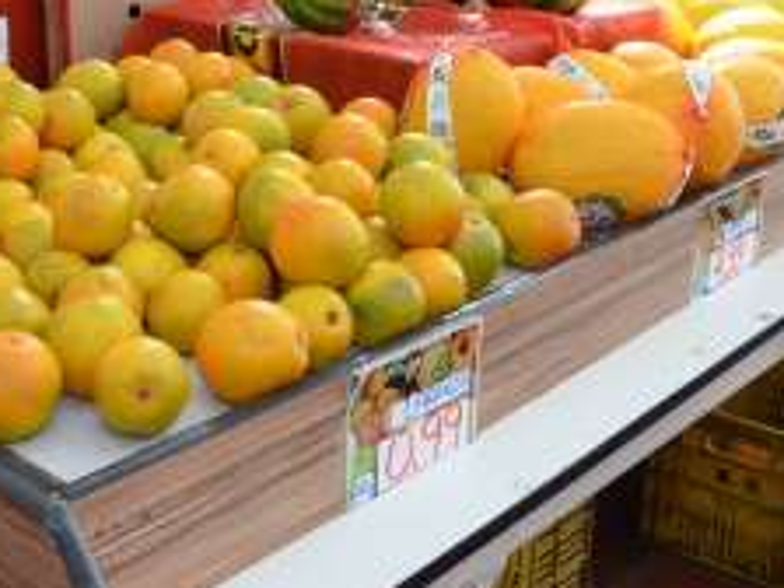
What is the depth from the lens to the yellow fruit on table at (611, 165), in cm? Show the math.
Edge pixels: (524, 130), (688, 178)
True span across the view ~ 18.4 cm
Span in pixels = sqrt((688 - 524)**2 + (178 - 130)**2) = 171 px
Focal length ~ 1330 px
Distance = focal length * true span / span in pixels = 1330 * 18.4 / 171 = 143.1 cm
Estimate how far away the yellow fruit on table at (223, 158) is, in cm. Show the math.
Edge pixels: (201, 136), (252, 166)
True span across the view ~ 6.1 cm
Span in pixels = sqrt((252 - 201)**2 + (166 - 136)**2) = 59 px
Distance = focal length * true span / span in pixels = 1330 * 6.1 / 59 = 137.5 cm
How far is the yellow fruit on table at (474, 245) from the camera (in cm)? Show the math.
Edge pixels: (465, 215), (496, 282)
True span across the view ~ 7.1 cm
Span in pixels = sqrt((496 - 465)**2 + (282 - 215)**2) = 74 px
Distance = focal length * true span / span in pixels = 1330 * 7.1 / 74 = 127.6 cm
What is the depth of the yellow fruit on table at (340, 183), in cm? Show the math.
Edge pixels: (313, 165), (378, 200)
True span across the view ~ 7.2 cm
Span in pixels = sqrt((378 - 313)**2 + (200 - 165)**2) = 74 px
Distance = focal length * true span / span in pixels = 1330 * 7.2 / 74 = 129.4 cm
